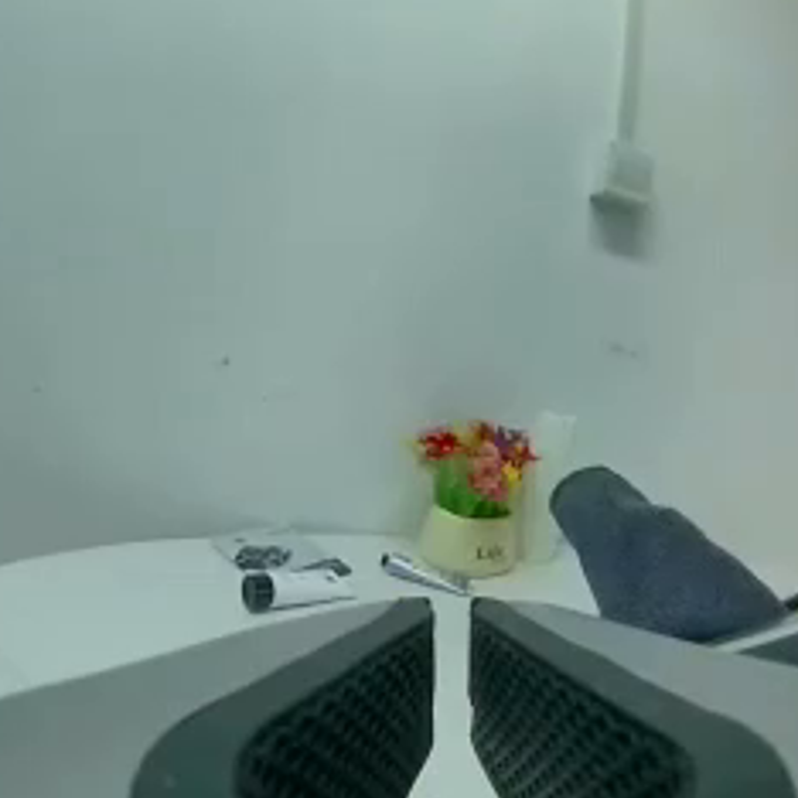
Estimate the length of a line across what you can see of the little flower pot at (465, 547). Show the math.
True size ≈ 12.5 cm
Edge pixels: (421, 535), (515, 552)
Apparent size = √((515 - 421)² + (552 - 535)²) = 96 px
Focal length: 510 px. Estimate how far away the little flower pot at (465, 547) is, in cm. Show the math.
Distance from the camera = focal length · true size / apparent size = 510 · 12.5 / 96 = 66.4 cm
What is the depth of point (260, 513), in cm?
65.6
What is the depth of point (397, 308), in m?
0.693
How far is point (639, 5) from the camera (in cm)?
76.9
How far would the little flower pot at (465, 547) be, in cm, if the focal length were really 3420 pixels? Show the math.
Distance from the camera = focal length · true size / apparent size = 3420 · 12.5 / 96 = 445.3 cm
